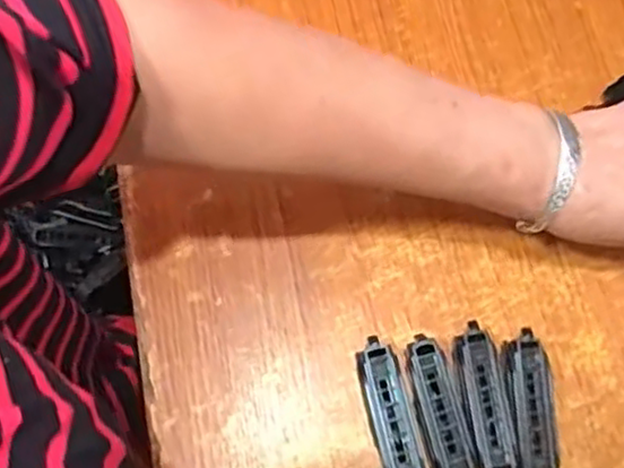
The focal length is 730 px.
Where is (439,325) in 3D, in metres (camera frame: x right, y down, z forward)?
(0.072, 0.051, 0.414)

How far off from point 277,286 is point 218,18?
0.176 m

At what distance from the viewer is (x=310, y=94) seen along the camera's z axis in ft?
1.009

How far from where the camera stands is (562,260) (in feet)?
1.389

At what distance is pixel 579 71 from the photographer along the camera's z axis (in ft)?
1.514

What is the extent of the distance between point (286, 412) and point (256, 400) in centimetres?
1.7

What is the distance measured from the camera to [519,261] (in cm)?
42.4

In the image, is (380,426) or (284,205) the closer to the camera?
(380,426)

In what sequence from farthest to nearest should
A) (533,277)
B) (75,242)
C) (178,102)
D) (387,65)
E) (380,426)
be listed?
(75,242)
(533,277)
(380,426)
(387,65)
(178,102)

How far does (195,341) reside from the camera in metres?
0.408

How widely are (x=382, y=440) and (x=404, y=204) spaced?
136mm

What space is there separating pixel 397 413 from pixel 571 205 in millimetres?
138

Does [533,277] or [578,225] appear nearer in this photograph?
[578,225]

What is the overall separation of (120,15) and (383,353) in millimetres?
217

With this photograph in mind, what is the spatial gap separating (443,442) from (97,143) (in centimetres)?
22.6

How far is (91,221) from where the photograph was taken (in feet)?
2.373

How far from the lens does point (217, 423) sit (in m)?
0.397

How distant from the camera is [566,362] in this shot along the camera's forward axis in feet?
1.338

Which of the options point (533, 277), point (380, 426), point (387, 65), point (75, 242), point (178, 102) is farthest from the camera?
point (75, 242)

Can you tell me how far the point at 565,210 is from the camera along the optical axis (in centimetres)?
35.9

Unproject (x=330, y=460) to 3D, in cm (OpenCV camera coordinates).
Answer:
(1.0, 11.8, 39.3)

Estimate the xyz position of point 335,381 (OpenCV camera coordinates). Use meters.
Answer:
(0.013, 0.080, 0.407)

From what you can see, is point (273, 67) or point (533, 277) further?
point (533, 277)
